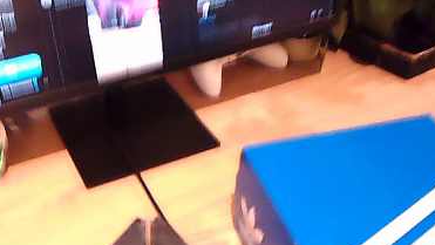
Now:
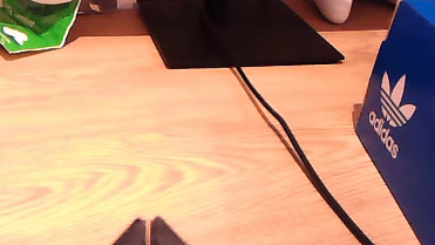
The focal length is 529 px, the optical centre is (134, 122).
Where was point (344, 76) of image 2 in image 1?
[222, 162]
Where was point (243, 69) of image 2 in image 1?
[144, 178]
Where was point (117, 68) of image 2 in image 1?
[47, 201]
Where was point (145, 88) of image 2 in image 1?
[74, 219]
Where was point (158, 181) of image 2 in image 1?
out of view
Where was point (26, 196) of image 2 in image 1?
out of view
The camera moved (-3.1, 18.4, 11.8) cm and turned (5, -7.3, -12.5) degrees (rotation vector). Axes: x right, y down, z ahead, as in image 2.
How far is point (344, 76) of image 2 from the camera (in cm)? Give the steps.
In image 1: (222, 162)
Lens distortion: small
Corrected for the turn = (222, 162) rotated by (-5, 7.3, 12.5) degrees = (278, 237)
Shift in y = 237 - 76 = 161 px
Pixels from centre = 237 - 122 = 115 px
Depth = (focal length · move down - pixels from centre · move ahead) / shift = (529 · 18.4 - 115 · 11.8) / 161 = (9733.6 - 1357) / 161 = 8376.6 / 161 = 52.0 cm
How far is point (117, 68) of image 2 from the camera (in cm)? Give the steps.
In image 1: (47, 201)
Lens distortion: small
Corrected for the turn = (47, 201) rotated by (-5, 7.3, 12.5) degrees = (94, 234)
Shift in y = 234 - 68 = 166 px
Pixels from centre = 234 - 122 = 112 px
Depth = (focal length · move down - pixels from centre · move ahead) / shift = (529 · 18.4 - 112 · 11.8) / 166 = (9733.6 - 1321.6) / 166 = 8412 / 166 = 50.7 cm
